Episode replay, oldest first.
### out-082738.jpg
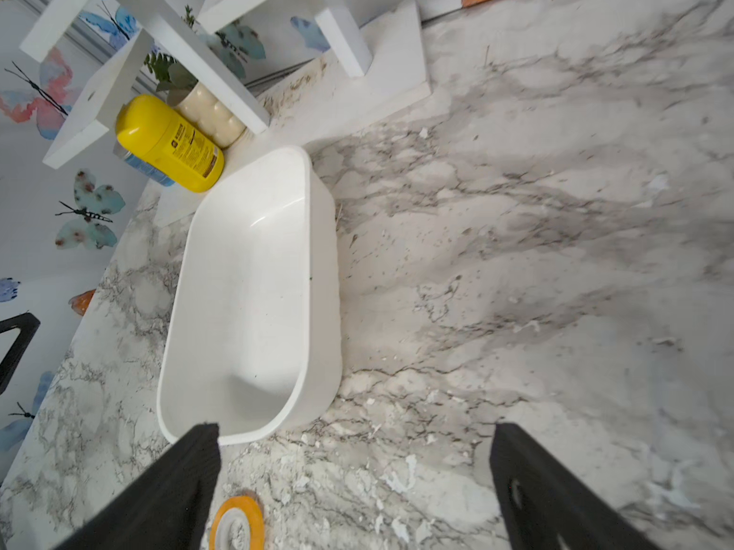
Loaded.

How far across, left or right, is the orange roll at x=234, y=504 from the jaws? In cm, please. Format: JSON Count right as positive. {"right_cm": -9.6}
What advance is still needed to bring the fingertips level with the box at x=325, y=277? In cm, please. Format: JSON {"estimate_cm": 15.8}
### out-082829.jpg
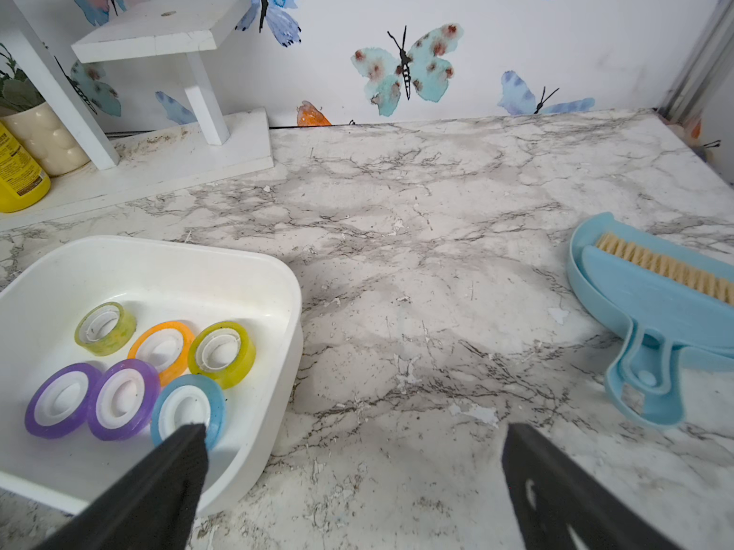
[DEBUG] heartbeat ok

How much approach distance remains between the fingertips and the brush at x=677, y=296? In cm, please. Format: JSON {"estimate_cm": 14.3}
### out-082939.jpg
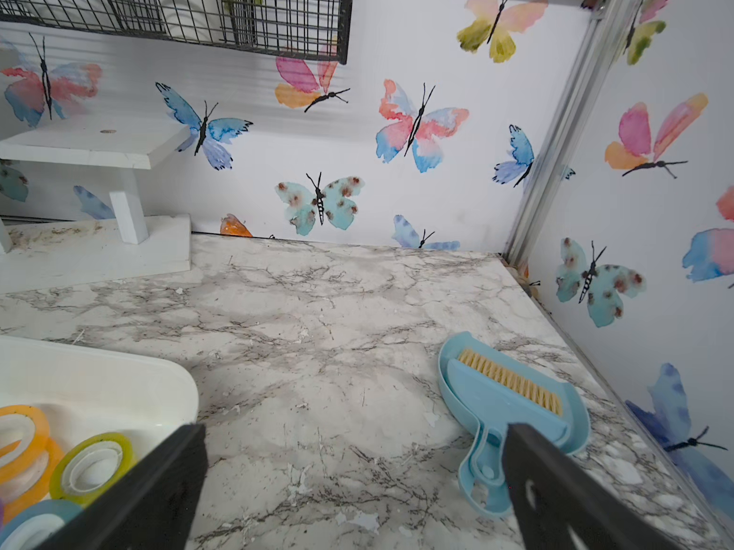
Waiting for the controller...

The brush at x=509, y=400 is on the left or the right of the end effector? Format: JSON {"estimate": "right"}
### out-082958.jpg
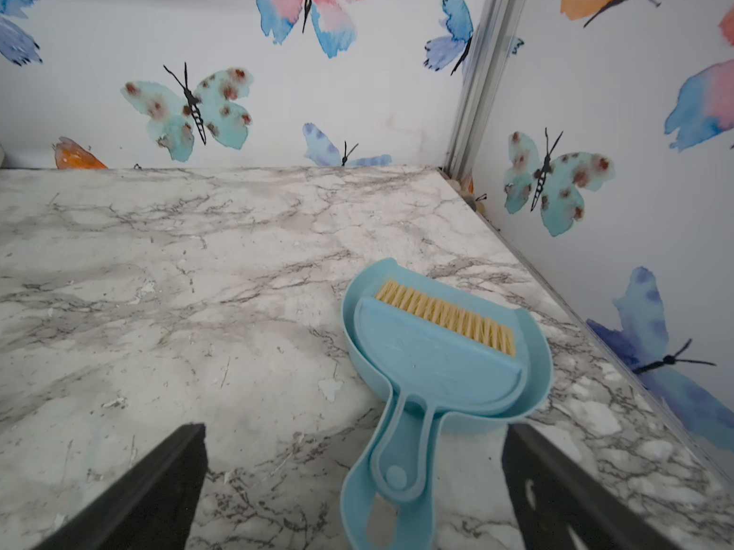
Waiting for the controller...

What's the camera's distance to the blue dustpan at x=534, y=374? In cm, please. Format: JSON {"estimate_cm": 20.3}
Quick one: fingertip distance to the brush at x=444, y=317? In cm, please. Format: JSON {"estimate_cm": 15.7}
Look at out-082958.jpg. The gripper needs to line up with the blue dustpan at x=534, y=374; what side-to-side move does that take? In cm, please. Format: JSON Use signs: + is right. {"right_cm": 11.8}
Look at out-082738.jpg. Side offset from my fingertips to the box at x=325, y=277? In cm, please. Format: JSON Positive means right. {"right_cm": -1.8}
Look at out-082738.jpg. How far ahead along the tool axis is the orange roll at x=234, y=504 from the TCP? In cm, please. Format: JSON {"estimate_cm": 9.2}
